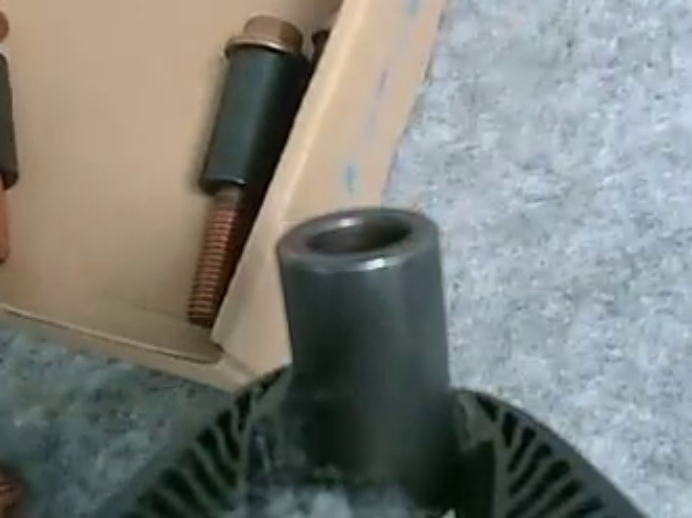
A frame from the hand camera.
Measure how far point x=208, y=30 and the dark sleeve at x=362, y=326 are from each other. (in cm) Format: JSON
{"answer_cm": 16.2}
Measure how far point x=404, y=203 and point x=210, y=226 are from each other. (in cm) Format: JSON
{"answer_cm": 4.5}
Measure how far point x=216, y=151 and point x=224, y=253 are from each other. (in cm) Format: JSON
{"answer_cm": 2.4}
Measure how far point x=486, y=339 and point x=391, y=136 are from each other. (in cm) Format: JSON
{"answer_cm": 5.1}
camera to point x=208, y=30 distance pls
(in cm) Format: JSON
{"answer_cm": 24.7}
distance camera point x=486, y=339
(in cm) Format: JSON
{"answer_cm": 20.7}
